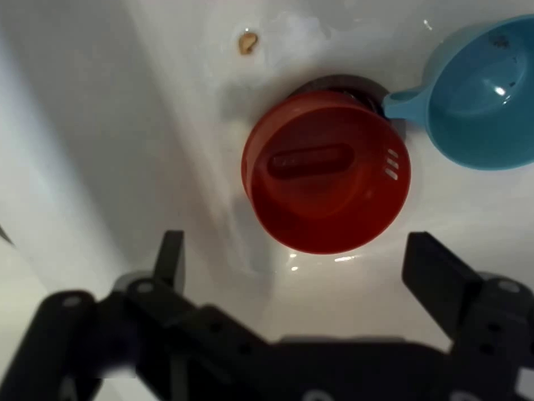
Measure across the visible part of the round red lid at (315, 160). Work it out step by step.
Real size ≈ 13.0 cm
Edges: (276, 106), (373, 239)
Size in pixels = sqrt((373 - 276)^2 + (239 - 106)^2) = 165 px
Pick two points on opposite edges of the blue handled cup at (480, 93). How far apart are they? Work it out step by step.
Real size ≈ 9.3 cm
Edges: (480, 25), (480, 169)
Size in pixels = 169 - 25 = 144 px
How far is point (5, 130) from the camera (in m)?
0.19
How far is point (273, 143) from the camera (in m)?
0.34
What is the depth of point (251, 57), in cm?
31.8
